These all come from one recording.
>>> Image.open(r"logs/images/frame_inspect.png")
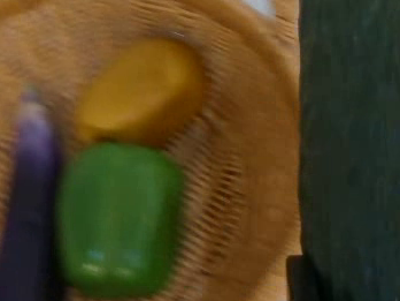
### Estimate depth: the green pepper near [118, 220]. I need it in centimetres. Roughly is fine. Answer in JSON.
{"value_cm": 37}

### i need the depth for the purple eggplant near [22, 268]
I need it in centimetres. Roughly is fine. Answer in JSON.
{"value_cm": 39}

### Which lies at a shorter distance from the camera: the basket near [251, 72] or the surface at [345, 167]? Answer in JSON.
{"value": "surface at [345, 167]"}

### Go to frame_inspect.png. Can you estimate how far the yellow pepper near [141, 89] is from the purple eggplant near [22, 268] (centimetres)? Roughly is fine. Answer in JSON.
{"value_cm": 12}

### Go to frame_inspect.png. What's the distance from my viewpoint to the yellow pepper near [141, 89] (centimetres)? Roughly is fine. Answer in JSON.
{"value_cm": 41}

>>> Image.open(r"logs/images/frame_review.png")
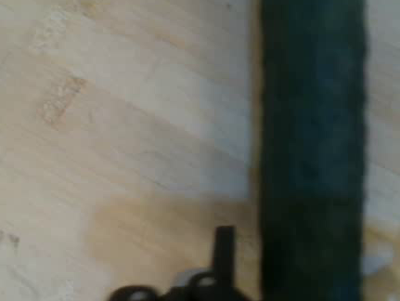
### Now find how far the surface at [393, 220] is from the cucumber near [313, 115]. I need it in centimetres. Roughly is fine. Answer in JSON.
{"value_cm": 5}

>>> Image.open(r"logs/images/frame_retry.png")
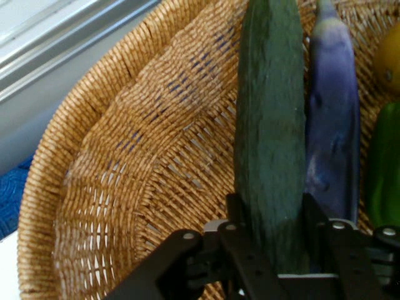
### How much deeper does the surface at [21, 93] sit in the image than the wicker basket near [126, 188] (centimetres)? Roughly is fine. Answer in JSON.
{"value_cm": 7}

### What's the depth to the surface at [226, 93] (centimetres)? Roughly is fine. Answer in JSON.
{"value_cm": 25}

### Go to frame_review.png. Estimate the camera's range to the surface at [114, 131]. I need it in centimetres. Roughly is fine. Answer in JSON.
{"value_cm": 23}

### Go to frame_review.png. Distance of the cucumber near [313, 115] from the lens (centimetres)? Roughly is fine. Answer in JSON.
{"value_cm": 21}

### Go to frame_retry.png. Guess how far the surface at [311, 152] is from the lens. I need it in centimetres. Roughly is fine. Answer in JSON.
{"value_cm": 21}

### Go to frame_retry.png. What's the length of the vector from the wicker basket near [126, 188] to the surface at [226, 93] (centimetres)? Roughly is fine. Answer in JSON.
{"value_cm": 9}

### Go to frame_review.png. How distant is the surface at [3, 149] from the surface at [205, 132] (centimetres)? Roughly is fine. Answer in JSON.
{"value_cm": 8}

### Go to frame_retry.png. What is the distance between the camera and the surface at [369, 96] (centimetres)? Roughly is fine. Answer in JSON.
{"value_cm": 25}

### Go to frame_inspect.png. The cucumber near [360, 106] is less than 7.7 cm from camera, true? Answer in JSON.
{"value": false}

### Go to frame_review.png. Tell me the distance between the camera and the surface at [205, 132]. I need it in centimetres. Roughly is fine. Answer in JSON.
{"value_cm": 23}

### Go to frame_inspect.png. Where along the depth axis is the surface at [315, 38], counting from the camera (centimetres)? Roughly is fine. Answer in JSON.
{"value_cm": 15}

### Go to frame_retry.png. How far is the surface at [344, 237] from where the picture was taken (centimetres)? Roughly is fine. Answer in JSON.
{"value_cm": 12}

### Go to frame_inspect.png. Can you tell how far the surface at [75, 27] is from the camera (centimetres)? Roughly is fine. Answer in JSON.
{"value_cm": 45}

